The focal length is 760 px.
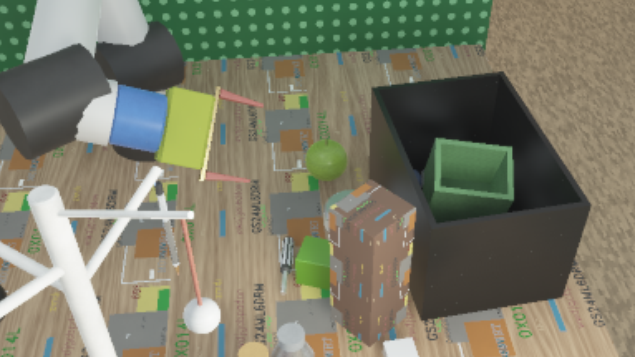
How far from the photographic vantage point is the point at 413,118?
3.768ft

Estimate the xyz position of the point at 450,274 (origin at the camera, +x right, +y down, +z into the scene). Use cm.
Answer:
(16.7, 12.2, 94.2)

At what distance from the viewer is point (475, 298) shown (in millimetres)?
982

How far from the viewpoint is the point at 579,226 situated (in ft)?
3.048

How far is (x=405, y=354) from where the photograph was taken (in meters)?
0.924

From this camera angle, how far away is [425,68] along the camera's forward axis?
1.458 m

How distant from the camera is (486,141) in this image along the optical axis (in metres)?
1.205

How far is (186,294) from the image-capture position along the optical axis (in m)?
1.037

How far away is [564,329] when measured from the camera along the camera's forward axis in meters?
0.975

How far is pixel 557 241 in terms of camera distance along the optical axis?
94.0 centimetres
